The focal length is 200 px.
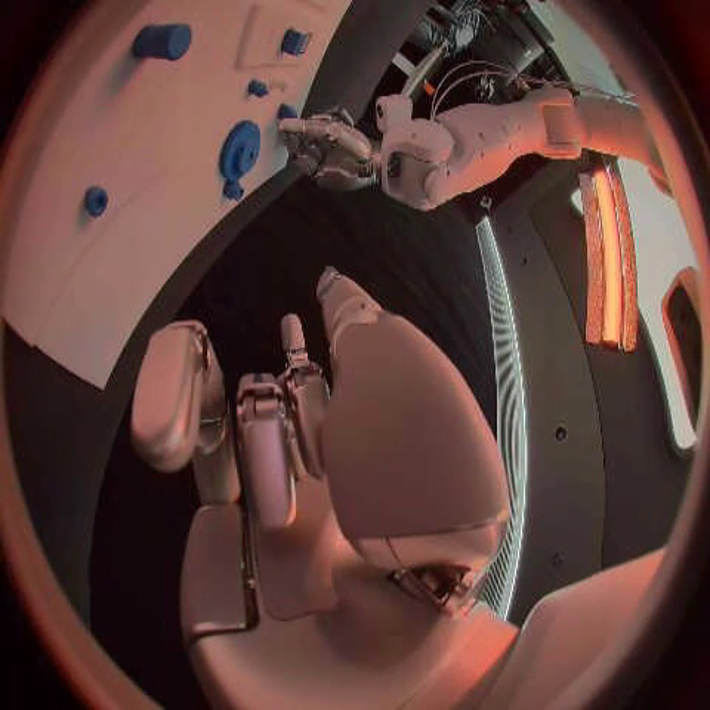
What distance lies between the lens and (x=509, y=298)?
1557 millimetres

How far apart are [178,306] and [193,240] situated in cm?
9.2

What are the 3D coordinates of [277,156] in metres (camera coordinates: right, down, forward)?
(-0.117, -0.262, 0.255)

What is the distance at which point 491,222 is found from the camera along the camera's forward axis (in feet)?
6.69

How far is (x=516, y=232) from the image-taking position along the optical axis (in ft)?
5.31

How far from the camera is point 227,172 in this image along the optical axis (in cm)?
15.9

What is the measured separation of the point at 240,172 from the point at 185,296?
0.541 feet

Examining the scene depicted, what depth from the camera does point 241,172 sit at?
6.78 inches

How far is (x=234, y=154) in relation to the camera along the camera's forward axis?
150 mm

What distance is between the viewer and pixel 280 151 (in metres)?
0.25

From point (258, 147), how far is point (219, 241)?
14.3cm

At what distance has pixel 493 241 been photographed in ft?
6.35

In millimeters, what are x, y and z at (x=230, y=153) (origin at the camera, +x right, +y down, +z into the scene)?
(-121, -166, 144)

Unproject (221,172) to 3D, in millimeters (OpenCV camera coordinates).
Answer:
(-139, -160, 158)

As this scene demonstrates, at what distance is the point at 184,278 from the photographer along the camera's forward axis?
21.2cm
